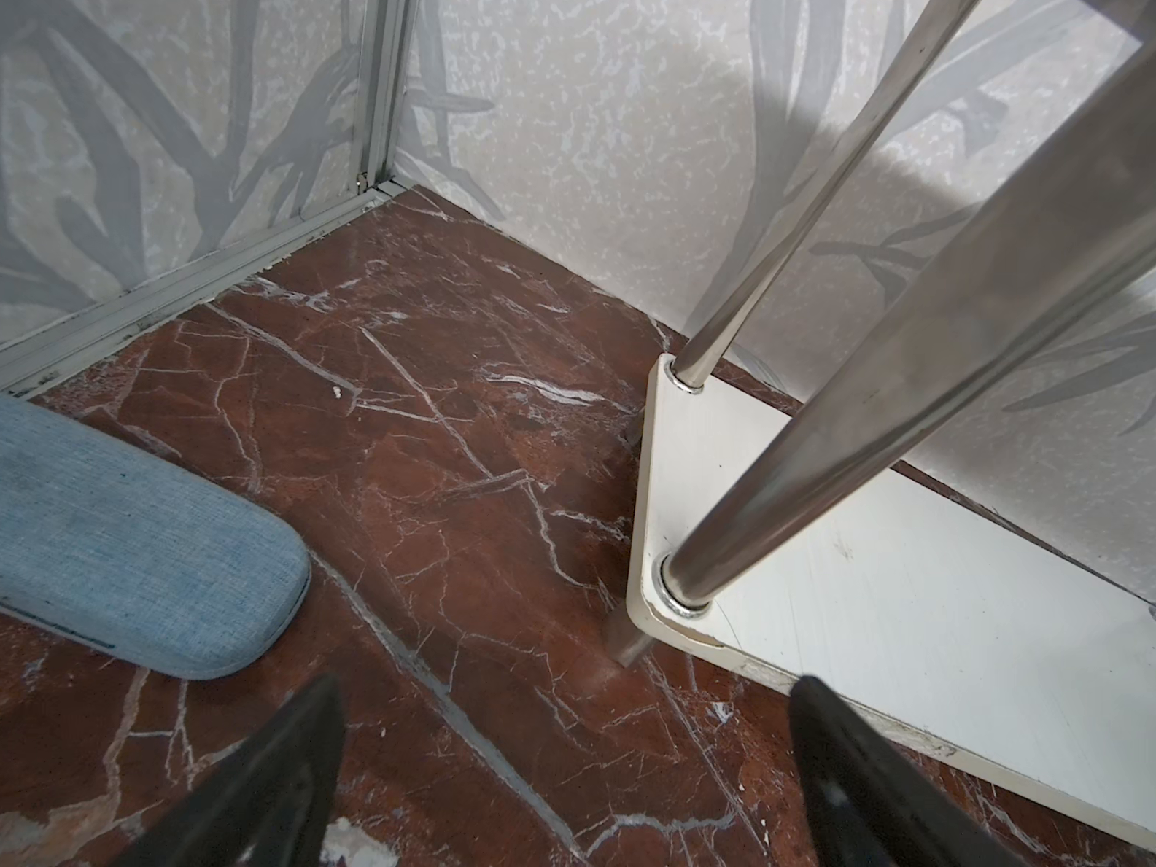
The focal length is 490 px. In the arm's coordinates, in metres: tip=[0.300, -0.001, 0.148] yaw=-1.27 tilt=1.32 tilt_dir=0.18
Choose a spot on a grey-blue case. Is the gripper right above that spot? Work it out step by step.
Grey-blue case: pixel (63, 521)
Spot straight below the gripper: (412, 852)
Offset right in the image ≈ -0.146 m
Offset up in the image ≈ 0.073 m
Image right, in the arm's axes = (cos(yaw), sin(yaw)) = (cos(-1.27), sin(-1.27)) = (0.296, -0.955)
Image up, in the arm's axes = (-sin(yaw), cos(yaw)) = (0.955, 0.296)
Move = offset right × image right + offset up × image up = -0.146 × (0.296, -0.955) + 0.073 × (0.955, 0.296) = (0.026, 0.161) m
Goal = tip + move = (0.300, -0.001) + (0.026, 0.161) = (0.326, 0.160) m
Length of the move = √(0.026² + 0.161²) = 0.163 m
Lined up (within 0.02 m)? 0.163 ≥ 0.02, so no
